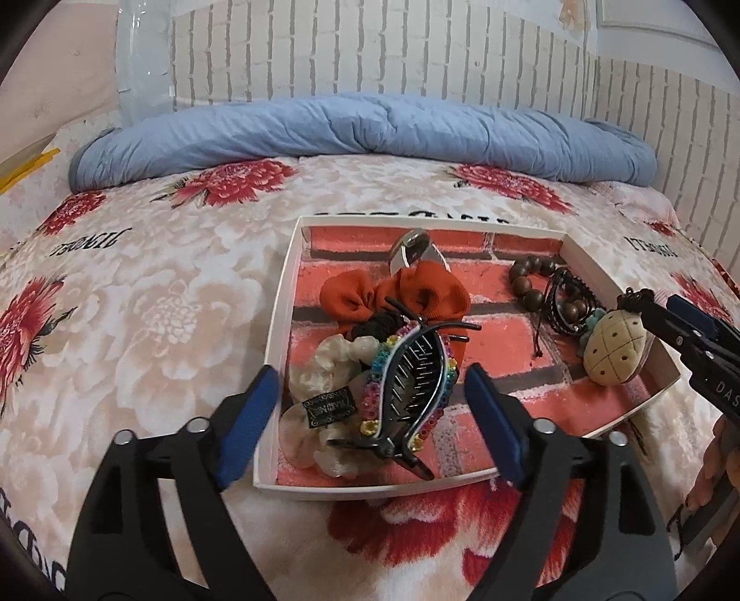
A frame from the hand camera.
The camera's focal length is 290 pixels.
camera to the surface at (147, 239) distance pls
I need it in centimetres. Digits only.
29.8
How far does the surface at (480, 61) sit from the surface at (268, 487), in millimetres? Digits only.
1269
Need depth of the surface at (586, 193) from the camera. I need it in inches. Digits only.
24.6
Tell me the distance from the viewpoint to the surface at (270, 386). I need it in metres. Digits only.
0.100
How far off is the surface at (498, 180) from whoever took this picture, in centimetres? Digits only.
54.4
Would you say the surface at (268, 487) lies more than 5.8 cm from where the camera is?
yes
